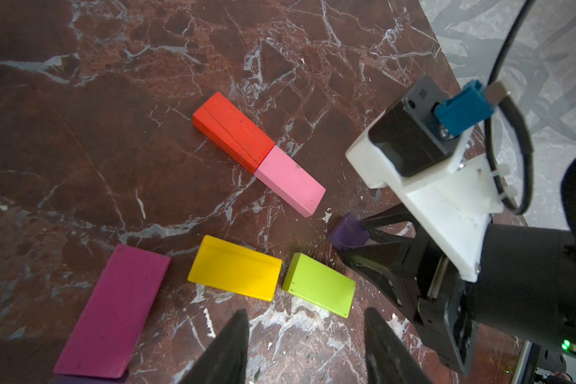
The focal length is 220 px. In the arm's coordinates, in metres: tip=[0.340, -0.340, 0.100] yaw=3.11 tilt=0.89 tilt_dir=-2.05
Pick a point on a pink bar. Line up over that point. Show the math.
Pink bar: pixel (97, 352)
Spot straight below the gripper: (258, 301)
Offset right in the picture ~ -0.084 m
Offset up in the picture ~ -0.018 m
Picture right, in the arm's axes = (cos(yaw), sin(yaw)) = (cos(3.11), sin(3.11)) = (-1.000, 0.032)
Picture up, in the arm's axes = (-sin(yaw), cos(yaw)) = (-0.032, -1.000)
Move = offset right * picture right + offset up * picture up = -0.084 * (-1.000, 0.032) + (-0.018) * (-0.032, -1.000) = (0.085, 0.015) m
New position = tip + move = (0.340, -0.340) + (0.085, 0.015) = (0.425, -0.325) m
Length of the move = sqrt(0.085**2 + 0.015**2) = 0.086 m
Already lined up (within 0.02 m)? 0.086 >= 0.02, so no
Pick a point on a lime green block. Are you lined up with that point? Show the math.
Lime green block: pixel (319, 285)
Spot straight below the gripper: (258, 301)
Offset right in the picture ~ 0.050 m
Offset up in the picture ~ 0.009 m
Picture right, in the arm's axes = (cos(yaw), sin(yaw)) = (cos(3.11), sin(3.11)) = (-1.000, 0.032)
Picture up, in the arm's axes = (-sin(yaw), cos(yaw)) = (-0.032, -1.000)
Move = offset right * picture right + offset up * picture up = 0.050 * (-1.000, 0.032) + 0.009 * (-0.032, -1.000) = (-0.050, -0.007) m
New position = tip + move = (0.340, -0.340) + (-0.050, -0.007) = (0.290, -0.347) m
Length of the move = sqrt((-0.050)**2 + (-0.007)**2) = 0.050 m
Lined up (within 0.02 m)? 0.050 >= 0.02, so no
